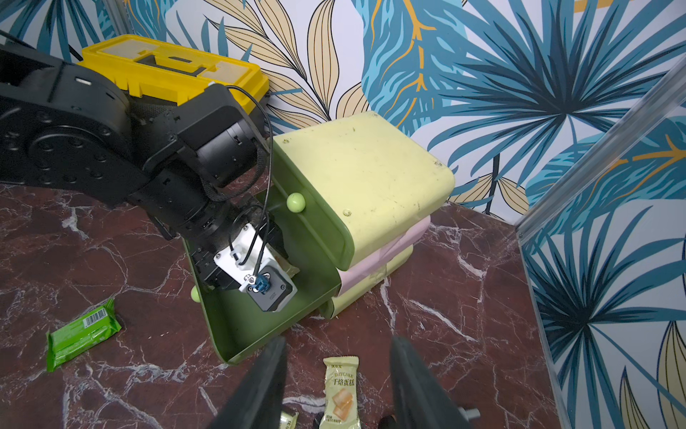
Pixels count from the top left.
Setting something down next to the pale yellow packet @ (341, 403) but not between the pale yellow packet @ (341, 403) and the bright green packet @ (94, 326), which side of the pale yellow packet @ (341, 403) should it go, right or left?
Right
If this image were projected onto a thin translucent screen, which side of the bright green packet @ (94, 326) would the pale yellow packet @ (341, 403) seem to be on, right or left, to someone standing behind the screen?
Left
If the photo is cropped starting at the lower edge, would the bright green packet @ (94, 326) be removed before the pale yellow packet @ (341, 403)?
No
